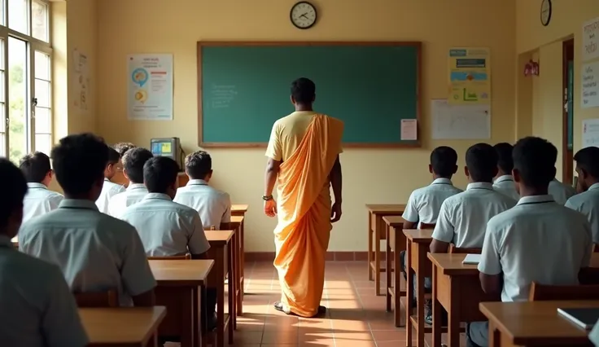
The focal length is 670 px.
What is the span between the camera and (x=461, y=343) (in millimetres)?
4262

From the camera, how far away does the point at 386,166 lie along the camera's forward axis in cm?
691

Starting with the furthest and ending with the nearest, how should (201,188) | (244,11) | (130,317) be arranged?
(244,11) → (201,188) → (130,317)

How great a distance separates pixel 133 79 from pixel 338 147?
2.98m

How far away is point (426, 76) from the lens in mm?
6855

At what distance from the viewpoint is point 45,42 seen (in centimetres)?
569

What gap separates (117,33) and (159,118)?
951 mm

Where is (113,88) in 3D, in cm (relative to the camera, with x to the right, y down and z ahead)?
(-189, -86, 682)

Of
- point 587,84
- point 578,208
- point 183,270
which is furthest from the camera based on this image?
point 587,84

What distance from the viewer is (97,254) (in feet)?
7.06

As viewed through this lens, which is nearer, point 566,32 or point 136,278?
point 136,278

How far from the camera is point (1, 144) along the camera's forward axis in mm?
4828

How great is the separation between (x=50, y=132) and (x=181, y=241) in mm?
3062

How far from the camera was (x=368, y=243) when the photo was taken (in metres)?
6.53

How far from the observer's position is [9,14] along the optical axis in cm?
496

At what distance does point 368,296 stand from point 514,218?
315cm

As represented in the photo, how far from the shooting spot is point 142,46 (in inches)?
268

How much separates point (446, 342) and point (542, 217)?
1.97 metres

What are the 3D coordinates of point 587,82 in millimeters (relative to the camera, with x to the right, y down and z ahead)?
(2227, -702, 5199)

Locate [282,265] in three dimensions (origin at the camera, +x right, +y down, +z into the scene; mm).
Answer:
(-125, 655, 4805)

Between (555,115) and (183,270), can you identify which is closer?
(183,270)

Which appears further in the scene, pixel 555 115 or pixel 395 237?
pixel 555 115

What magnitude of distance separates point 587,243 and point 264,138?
460cm
